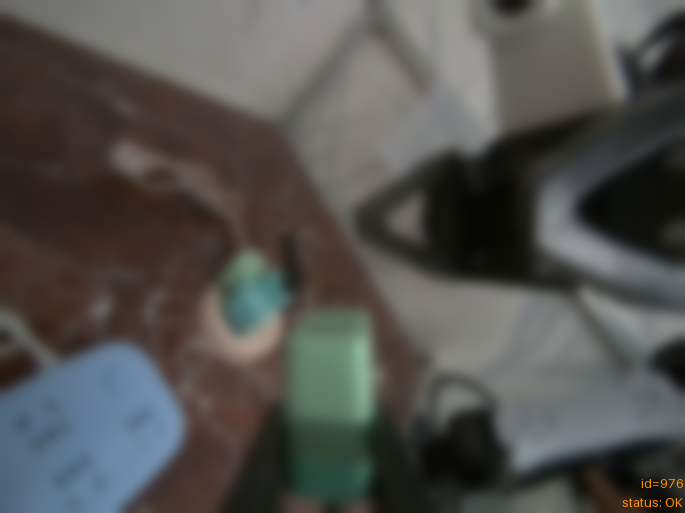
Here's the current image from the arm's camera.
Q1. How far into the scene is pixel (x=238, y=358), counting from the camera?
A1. Approx. 31.5 cm.

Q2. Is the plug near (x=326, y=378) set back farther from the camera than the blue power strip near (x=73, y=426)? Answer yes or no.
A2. No.

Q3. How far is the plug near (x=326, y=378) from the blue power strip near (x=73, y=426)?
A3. Approx. 21.0 cm.

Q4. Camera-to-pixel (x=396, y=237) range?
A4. Approx. 12.6 cm.

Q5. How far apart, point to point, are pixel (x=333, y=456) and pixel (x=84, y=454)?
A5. Approx. 20.1 cm.

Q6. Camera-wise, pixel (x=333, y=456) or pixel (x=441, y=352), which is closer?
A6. Pixel (x=333, y=456).

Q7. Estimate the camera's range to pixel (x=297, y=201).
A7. Approx. 65.1 cm.

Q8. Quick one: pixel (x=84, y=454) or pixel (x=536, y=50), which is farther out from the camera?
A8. Pixel (x=84, y=454).

